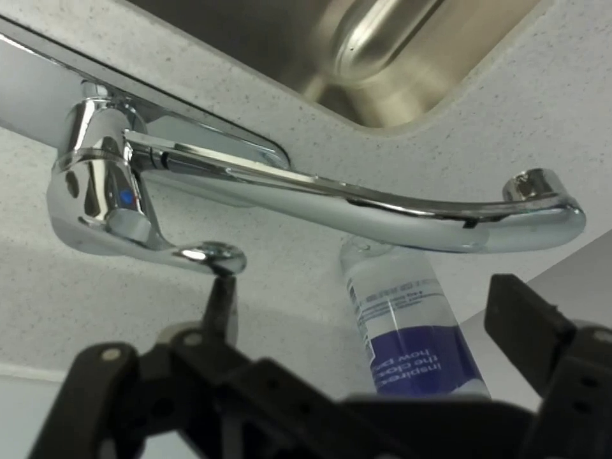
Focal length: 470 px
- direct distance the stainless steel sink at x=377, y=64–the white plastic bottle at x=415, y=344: 23.6 centimetres
